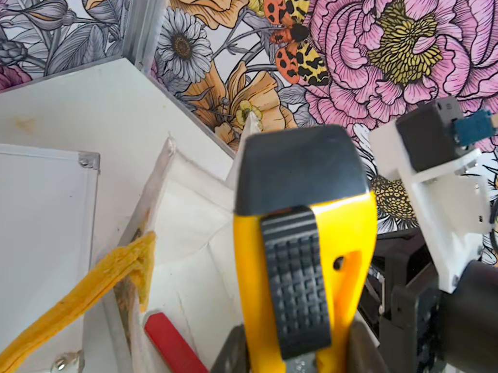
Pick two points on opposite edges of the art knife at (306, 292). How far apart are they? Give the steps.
Actual size ~ 2.8 cm
Endpoints: (240, 292), (360, 292)
Size in pixels = 360 - 240 = 120 px
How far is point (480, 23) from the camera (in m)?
0.398
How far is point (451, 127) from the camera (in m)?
0.175
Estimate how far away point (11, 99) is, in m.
0.445
